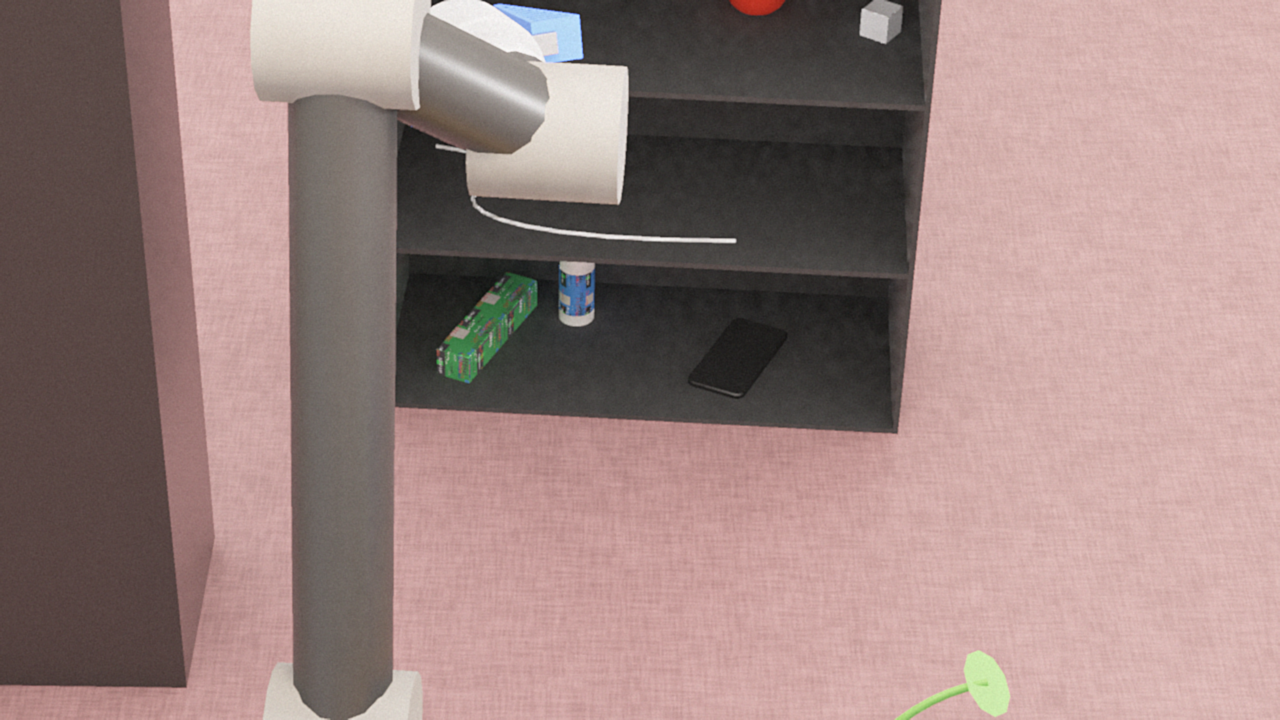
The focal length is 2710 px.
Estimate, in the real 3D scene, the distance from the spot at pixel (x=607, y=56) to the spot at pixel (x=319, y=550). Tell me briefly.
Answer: approx 1.77 metres
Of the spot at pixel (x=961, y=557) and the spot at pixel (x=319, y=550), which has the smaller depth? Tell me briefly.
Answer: That would be the spot at pixel (x=319, y=550).
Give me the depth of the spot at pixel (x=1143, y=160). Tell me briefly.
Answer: It's 3.93 metres away.
